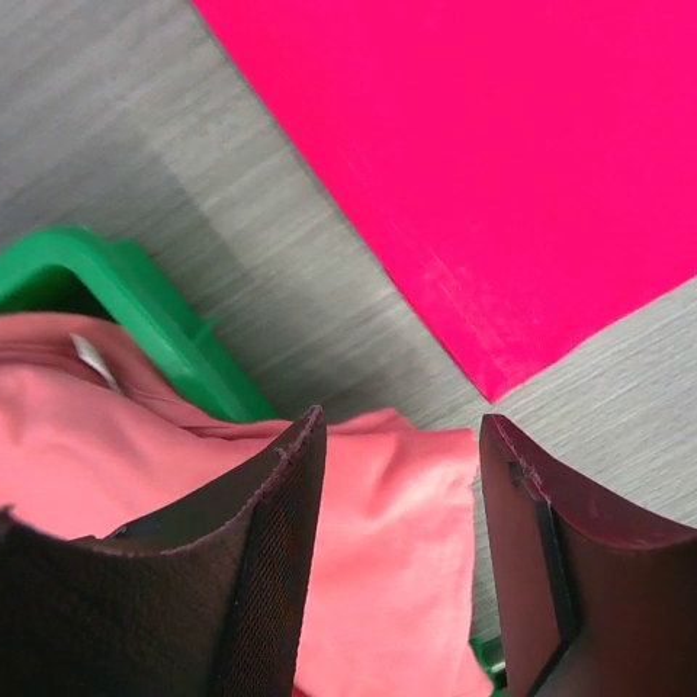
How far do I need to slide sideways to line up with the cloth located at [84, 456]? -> Left: 11.5 cm.
